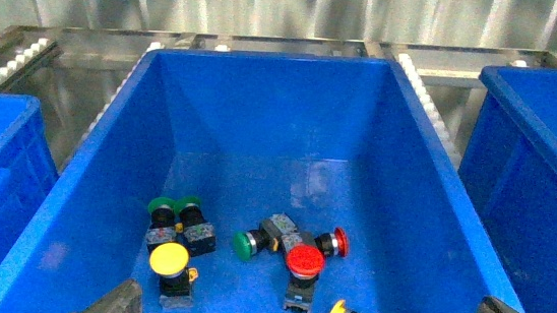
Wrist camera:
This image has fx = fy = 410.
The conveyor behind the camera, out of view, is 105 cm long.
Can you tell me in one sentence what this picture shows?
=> It shows a blue bin holding several small black parts with colorful round caps, with other blue bins beside it and a metal frame behind.
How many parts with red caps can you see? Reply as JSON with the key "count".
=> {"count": 2}
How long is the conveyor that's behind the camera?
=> The conveyor behind the camera is 105 cm long.
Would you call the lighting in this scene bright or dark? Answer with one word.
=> Bright
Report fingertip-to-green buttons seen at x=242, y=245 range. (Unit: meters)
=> Looks like 0.405 metres.
